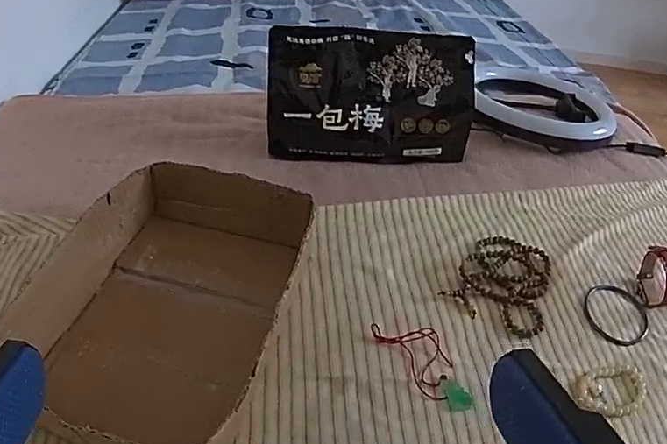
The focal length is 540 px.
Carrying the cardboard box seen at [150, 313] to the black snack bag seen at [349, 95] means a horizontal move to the right in the frame.
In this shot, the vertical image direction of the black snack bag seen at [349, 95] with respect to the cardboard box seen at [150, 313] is up.
